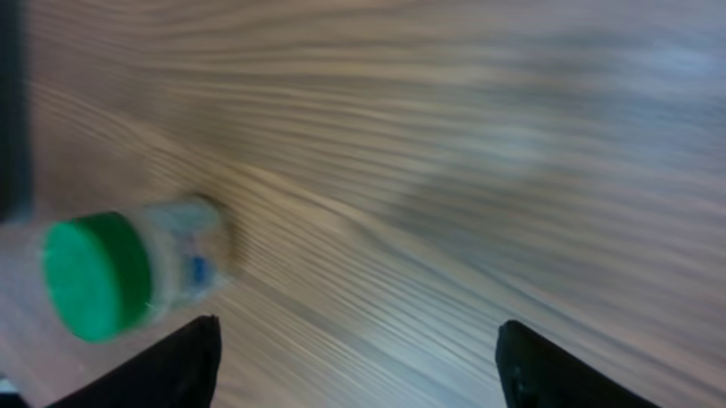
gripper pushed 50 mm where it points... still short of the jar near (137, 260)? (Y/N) Y
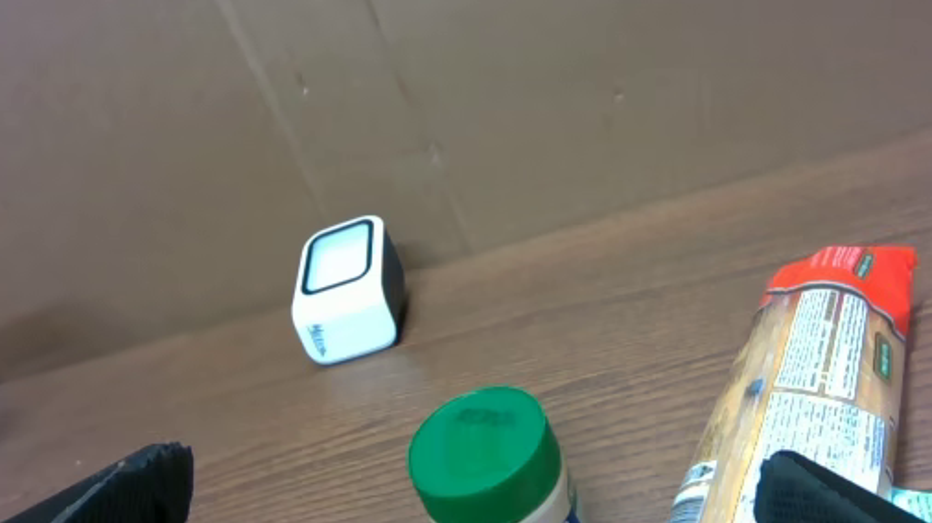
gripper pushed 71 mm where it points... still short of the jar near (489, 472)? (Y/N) Y
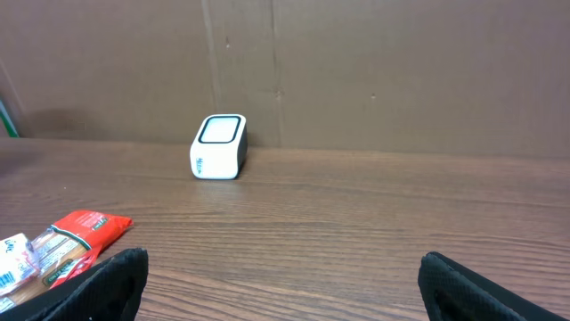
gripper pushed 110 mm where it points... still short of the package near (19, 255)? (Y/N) Y
